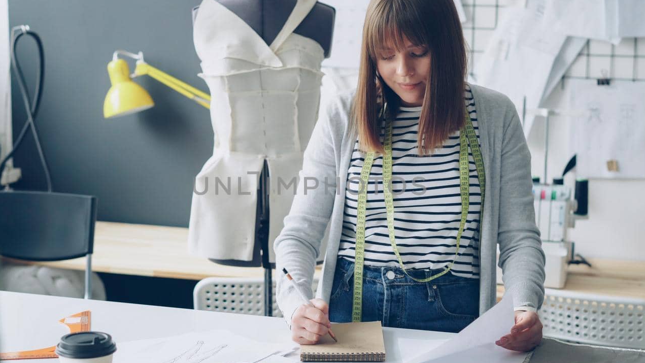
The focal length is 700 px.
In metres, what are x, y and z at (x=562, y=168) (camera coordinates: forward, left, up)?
(2.77, -0.94, 0.05)

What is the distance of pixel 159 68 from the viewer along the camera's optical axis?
307cm

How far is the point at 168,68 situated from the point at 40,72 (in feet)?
1.73

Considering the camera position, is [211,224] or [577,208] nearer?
[211,224]

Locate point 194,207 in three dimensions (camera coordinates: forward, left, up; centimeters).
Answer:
(214, 39, -8)

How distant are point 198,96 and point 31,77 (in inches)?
33.7

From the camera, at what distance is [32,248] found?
2.31m

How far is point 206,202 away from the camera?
2114mm

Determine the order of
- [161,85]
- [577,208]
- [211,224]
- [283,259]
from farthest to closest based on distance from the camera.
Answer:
[161,85] > [577,208] > [211,224] > [283,259]

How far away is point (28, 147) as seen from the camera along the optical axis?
331cm

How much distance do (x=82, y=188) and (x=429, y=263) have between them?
234cm

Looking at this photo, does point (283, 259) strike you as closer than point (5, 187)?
Yes

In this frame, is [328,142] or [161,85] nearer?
[328,142]

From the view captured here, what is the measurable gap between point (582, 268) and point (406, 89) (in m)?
1.52

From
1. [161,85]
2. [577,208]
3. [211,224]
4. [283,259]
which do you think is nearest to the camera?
[283,259]

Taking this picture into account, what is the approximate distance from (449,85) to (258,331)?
590 millimetres

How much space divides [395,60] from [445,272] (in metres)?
0.42

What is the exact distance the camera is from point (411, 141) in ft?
4.67

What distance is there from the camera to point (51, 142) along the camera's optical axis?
328 cm

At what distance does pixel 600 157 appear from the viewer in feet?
8.91

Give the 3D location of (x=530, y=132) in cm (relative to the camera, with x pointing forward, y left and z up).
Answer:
(274, -80, 19)

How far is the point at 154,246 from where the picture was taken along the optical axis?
2.84m

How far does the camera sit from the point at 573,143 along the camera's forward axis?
8.95 ft
